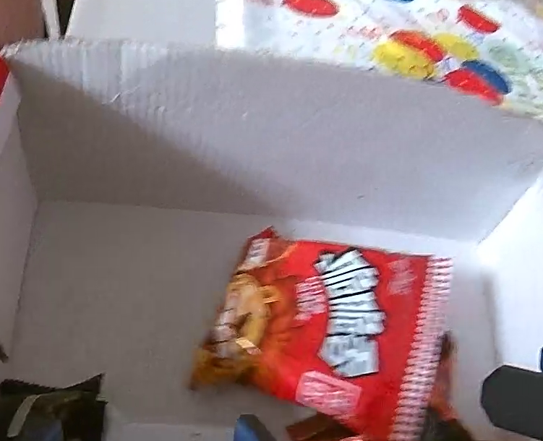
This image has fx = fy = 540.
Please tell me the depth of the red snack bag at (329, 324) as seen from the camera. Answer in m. 0.231
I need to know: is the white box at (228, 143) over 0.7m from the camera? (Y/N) N
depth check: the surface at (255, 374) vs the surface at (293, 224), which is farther surface at (293, 224)
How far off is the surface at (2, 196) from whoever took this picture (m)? 0.214
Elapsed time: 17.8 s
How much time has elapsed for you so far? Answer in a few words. 17.8 seconds
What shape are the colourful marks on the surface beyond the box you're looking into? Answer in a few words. Rounded, like ovals or balloons.
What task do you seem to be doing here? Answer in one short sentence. I seem to be picking up a packet from a box or putting one into it.
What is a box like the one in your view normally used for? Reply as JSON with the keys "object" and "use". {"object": "box", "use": "holding and storing items"}
